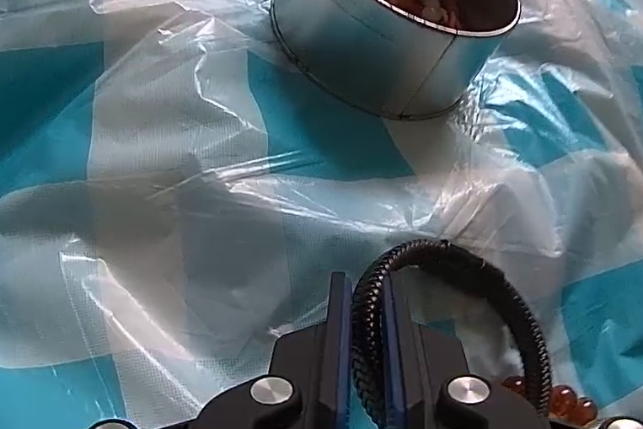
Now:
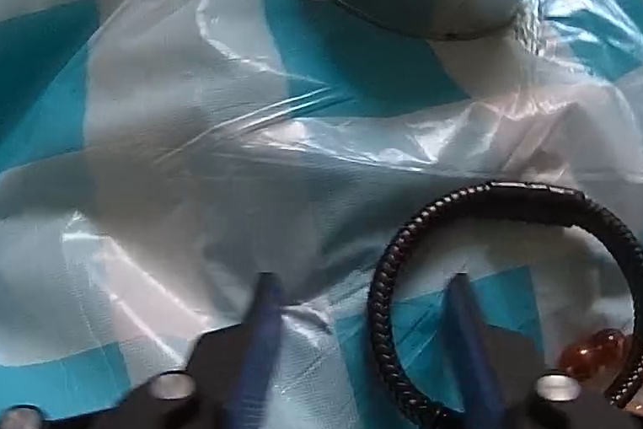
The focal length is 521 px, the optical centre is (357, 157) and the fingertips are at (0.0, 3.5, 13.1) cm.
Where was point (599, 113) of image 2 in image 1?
[523, 195]
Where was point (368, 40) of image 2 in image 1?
[334, 112]
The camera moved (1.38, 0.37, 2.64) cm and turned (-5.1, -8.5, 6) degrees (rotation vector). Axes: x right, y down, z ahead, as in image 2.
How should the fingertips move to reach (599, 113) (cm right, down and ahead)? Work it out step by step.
Same point in image 1: (523, 195)
Lens distortion: too large to triangulate
Depth by eye ~ 16.2 cm
Right of the camera ~ 8.2 cm
Down from the camera ~ -1.5 cm
Offset = (right, down, depth) - fingertips = (8.2, -1.5, 16.2) - (0.0, 3.5, 13.1) = (8.2, -5.0, 3.1) cm
Between the fingers? no
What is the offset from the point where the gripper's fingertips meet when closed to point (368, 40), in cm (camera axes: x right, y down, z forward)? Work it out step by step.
Same point in image 1: (334, 112)
Lens distortion: small
Corrected for the turn = (334, 112) rotated by (5.1, 8.5, -6) degrees = (404, 63)
Parallax in x = 404 - 368 = 36 px
Pixels from centre = 404 - 357 = 47 px
Depth = (focal length * move right - pixels from centre * move ahead) / parallax = (521 * 1.38 - 47 * 2.64) / 36 = (718.98 - 124.08) / 36 = 594.9 / 36 = 16.5 cm
Right of the camera = (x - centre x) * depth / focal length = (368 - 357) * 16.5 / 521 = 0.3 cm
Down from the camera = (y - centre y) * depth / focal length = (40 - 157) * 16.5 / 521 = -3.7 cm
Offset = (right, down, depth) - fingertips = (0.3, -3.7, 16.5) - (0.0, 3.5, 13.1) = (0.3, -7.2, 3.4) cm
Between the fingers? no
